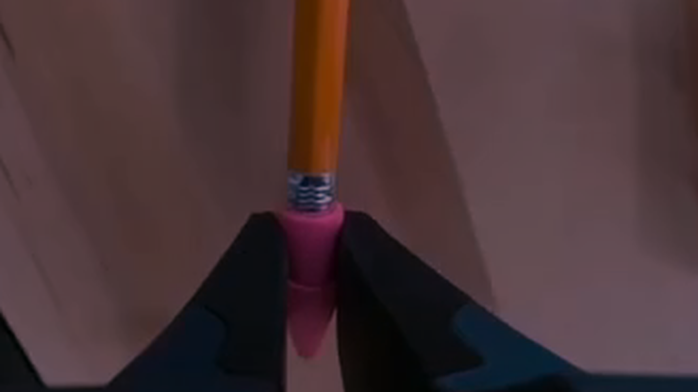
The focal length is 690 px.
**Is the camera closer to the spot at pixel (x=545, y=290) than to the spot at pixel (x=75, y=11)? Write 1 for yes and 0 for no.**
0

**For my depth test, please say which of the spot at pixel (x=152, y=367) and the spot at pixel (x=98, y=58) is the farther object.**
the spot at pixel (x=98, y=58)

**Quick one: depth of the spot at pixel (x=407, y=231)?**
12.0 cm

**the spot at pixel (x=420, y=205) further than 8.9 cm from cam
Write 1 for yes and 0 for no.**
1

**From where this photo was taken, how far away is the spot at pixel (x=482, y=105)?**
10.8 cm

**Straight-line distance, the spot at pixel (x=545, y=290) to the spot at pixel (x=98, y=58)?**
8.4 cm

